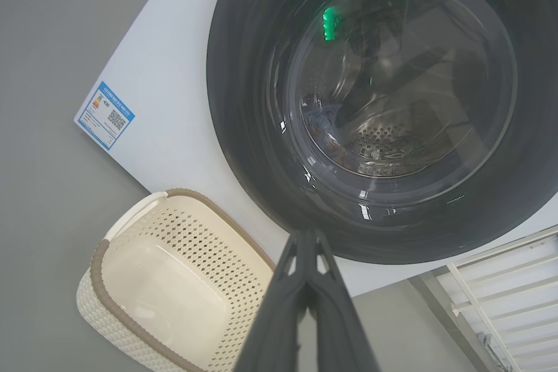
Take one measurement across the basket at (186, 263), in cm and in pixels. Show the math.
Actual span ~ 25.0 cm
Edge pixels: (139, 361), (215, 205)
Span in pixels = sqrt((215 - 139)**2 + (361 - 205)**2) = 174 px
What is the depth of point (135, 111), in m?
0.426
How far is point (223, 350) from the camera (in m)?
0.492
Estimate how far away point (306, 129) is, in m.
0.422
